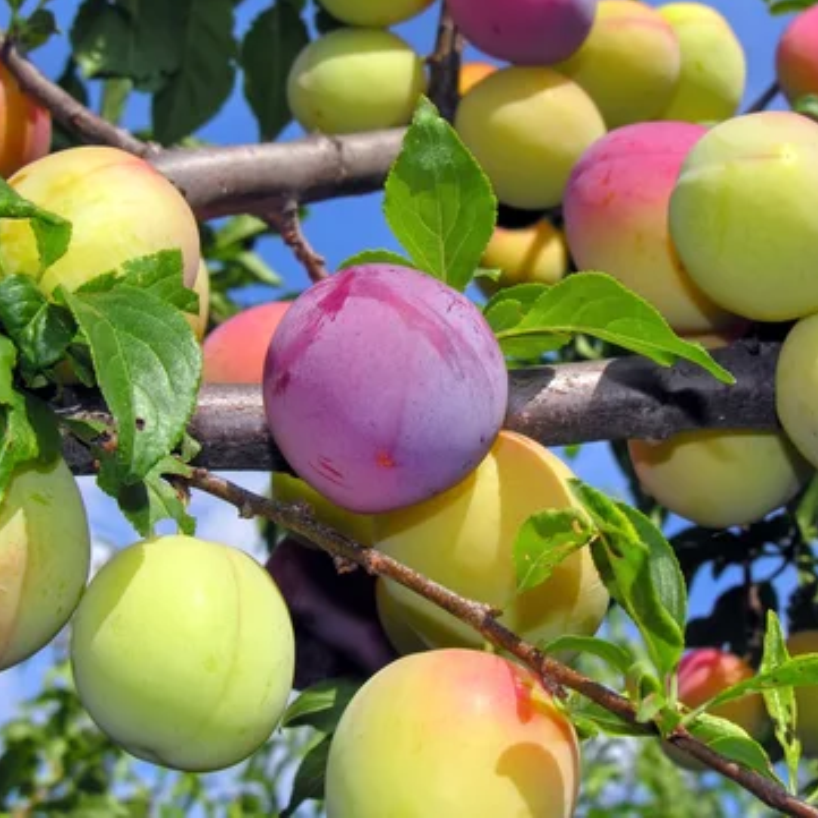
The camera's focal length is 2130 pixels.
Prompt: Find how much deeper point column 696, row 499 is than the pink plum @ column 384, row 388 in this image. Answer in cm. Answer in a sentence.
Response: With the pink plum @ column 384, row 388 set to zero depth, point column 696, row 499 sits at 10.1 centimetres.

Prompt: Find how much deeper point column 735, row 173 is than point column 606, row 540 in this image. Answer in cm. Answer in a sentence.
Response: With point column 606, row 540 set to zero depth, point column 735, row 173 sits at 5.2 centimetres.

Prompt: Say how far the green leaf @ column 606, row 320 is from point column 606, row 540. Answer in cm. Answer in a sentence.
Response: A straight line from the green leaf @ column 606, row 320 to point column 606, row 540 would be 4.4 centimetres long.

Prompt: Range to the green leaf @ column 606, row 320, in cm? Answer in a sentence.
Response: The distance from the camera to the green leaf @ column 606, row 320 comes out to 37.0 centimetres.

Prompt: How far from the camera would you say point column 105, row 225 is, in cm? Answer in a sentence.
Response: Measured from the camera, point column 105, row 225 is 37.6 centimetres away.

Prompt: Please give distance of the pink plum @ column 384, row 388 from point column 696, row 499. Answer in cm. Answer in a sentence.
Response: The Euclidean distance from the pink plum @ column 384, row 388 to point column 696, row 499 measures 12.2 centimetres.

